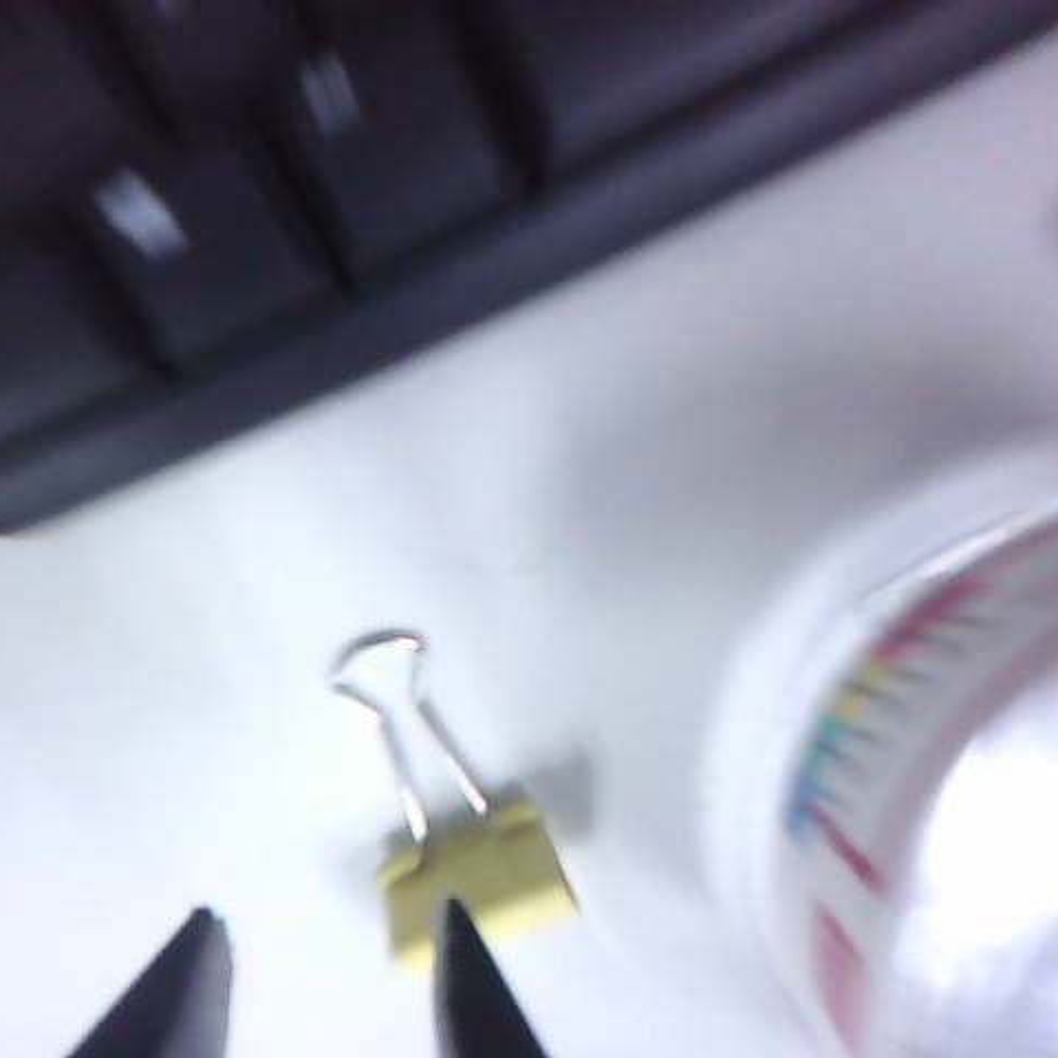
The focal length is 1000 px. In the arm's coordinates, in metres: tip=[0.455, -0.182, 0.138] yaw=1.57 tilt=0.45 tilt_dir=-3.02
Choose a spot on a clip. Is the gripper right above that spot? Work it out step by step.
Clip: at (470, 871)
Going straight down, the gripper lands at: (387, 767)
Error right in the image ≈ 0.013 m
Error up in the image ≈ -0.013 m
Image right, in the arm's axes = (cos(yaw), sin(yaw)) = (cos(1.57), sin(1.57)) = (0.001, 1.000)
Image up, in the arm's axes = (-sin(yaw), cos(yaw)) = (-1.000, 0.001)
Move = error right × image right + error up × image up = 0.013 × (0.001, 1.000) + (-0.013) × (-1.000, 0.001) = (0.013, 0.013) m
Goal = tip + move = (0.455, -0.182) + (0.013, 0.013) = (0.468, -0.169) m
Distance to move = √(0.013² + 0.013²) = 0.018 m
Lined up (within 0.02 m)? 0.018 < 0.02, so yes
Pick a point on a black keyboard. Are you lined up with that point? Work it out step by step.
Black keyboard: at (258, 199)
Going straight down, the gripper lands at: (387, 767)
Error right in the image ≈ -0.013 m
Error up in the image ≈ 0.073 m
Image right, in the arm's axes = (cos(yaw), sin(yaw)) = (cos(1.57), sin(1.57)) = (0.001, 1.000)
Image up, in the arm's axes = (-sin(yaw), cos(yaw)) = (-1.000, 0.001)
Move = error right × image right + error up × image up = -0.013 × (0.001, 1.000) + 0.073 × (-1.000, 0.001) = (-0.073, -0.013) m
Goal = tip + move = (0.455, -0.182) + (-0.073, -0.013) = (0.382, -0.195) m
Distance to move = √((-0.073)² + (-0.013)²) = 0.074 m
Lined up (within 0.02 m)? 0.074 ≥ 0.02, so no
